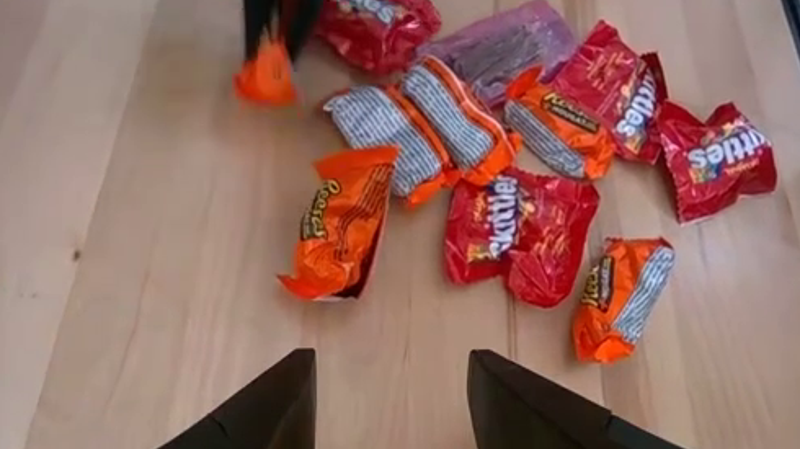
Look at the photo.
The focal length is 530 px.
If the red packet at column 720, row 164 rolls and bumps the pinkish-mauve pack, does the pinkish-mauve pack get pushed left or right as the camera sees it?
left

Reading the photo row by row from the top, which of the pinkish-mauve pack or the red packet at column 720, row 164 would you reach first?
the pinkish-mauve pack

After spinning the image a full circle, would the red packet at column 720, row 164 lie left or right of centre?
right

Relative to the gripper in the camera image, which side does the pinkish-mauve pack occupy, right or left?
right

